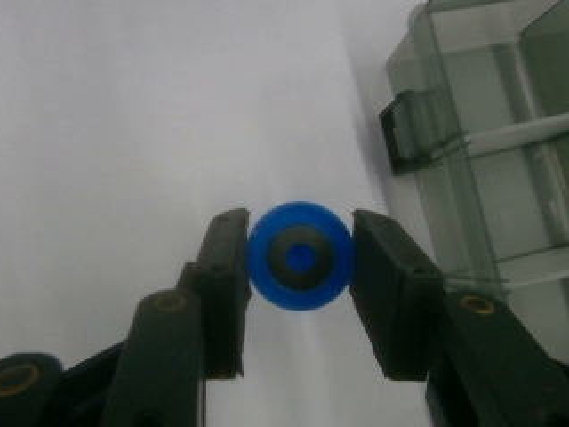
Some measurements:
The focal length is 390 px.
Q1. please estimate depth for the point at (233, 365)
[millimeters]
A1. 74

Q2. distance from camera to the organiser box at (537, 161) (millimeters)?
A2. 174

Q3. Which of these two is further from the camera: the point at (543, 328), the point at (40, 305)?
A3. point at (543, 328)

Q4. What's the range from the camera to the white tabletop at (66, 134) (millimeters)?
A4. 150

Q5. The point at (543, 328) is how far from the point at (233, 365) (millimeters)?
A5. 154

